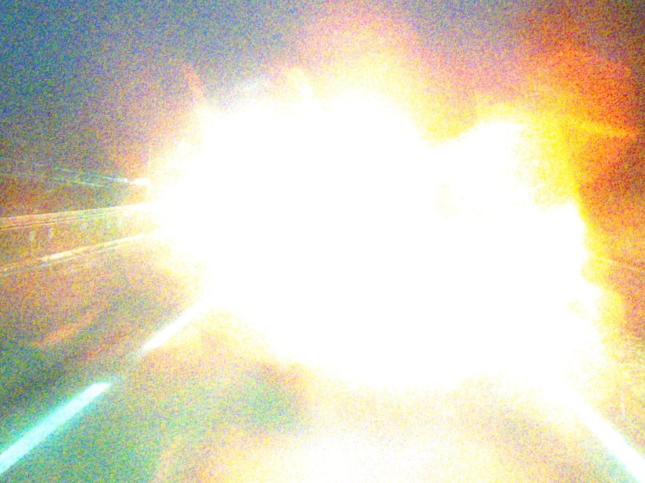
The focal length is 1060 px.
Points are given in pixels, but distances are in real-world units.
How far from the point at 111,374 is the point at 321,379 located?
181cm

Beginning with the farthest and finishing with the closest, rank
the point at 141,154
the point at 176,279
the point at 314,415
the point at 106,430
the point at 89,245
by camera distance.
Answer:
the point at 141,154 → the point at 89,245 → the point at 176,279 → the point at 314,415 → the point at 106,430

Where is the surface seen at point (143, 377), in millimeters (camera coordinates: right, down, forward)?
(-1402, 1019, 8469)

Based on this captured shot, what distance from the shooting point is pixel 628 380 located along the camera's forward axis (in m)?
8.06

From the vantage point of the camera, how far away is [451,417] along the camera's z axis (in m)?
7.16

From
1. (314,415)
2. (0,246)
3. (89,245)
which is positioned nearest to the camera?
(314,415)

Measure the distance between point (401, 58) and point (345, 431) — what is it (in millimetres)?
2465

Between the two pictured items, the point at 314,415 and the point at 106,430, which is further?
the point at 314,415

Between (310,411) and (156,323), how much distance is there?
15.6 ft

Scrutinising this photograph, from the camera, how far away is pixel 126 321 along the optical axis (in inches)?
466

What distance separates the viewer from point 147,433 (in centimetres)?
676

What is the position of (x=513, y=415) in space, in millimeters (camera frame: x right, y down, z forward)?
(1303, 1134, 7215)

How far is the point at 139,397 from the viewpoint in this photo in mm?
7735

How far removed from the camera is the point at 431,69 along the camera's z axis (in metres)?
7.15

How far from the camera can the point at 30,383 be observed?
8.28 meters

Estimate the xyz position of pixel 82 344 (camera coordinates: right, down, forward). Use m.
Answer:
(-2.24, 0.91, 10.10)

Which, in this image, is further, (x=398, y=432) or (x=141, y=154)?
(x=141, y=154)

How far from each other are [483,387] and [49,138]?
31.7 m

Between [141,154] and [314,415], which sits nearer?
[314,415]

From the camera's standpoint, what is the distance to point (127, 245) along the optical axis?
25.1 metres

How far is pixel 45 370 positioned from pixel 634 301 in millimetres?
7621

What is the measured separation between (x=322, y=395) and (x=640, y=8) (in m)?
24.5

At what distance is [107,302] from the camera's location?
1342 centimetres
